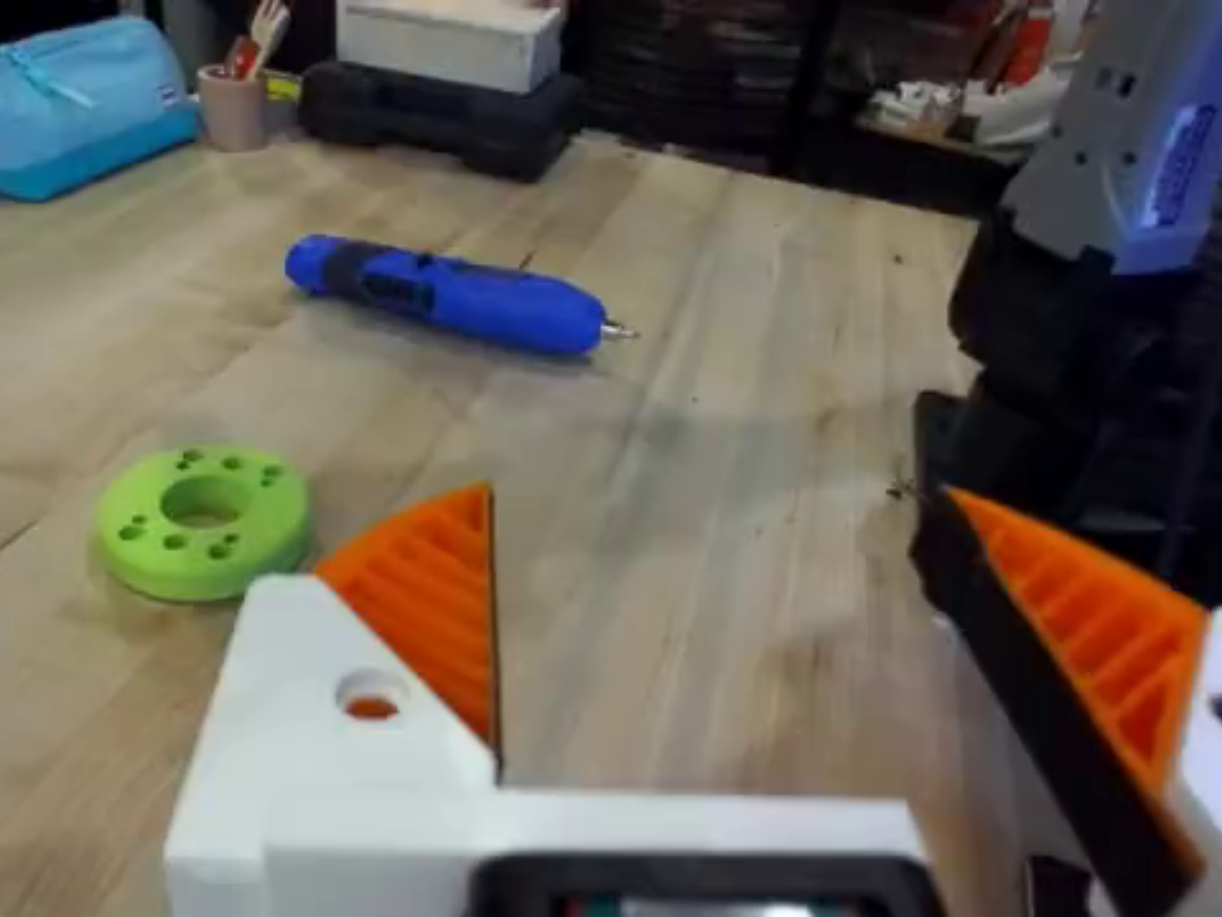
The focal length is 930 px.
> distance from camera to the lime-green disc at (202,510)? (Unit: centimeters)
42.4 cm from the camera.
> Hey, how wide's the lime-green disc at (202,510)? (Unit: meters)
Probably around 0.086 m.
